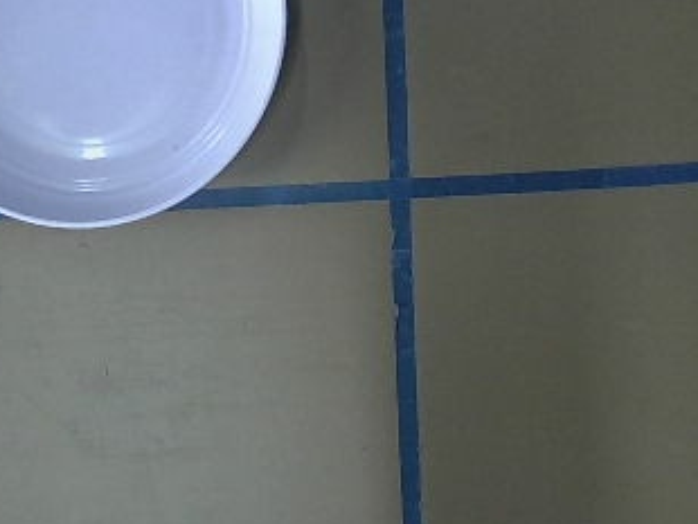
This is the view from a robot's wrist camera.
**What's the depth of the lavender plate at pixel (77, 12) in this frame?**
Roughly 0.493 meters.

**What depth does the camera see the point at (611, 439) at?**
It's roughly 0.535 meters from the lens.

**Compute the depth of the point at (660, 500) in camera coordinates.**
0.540 meters from the camera.

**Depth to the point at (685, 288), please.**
Maybe 0.526 meters.

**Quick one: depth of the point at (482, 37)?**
Somewhere near 0.507 meters.

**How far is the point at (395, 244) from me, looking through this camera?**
It's roughly 0.518 meters from the lens.

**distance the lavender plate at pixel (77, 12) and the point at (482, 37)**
They're about 0.196 meters apart.

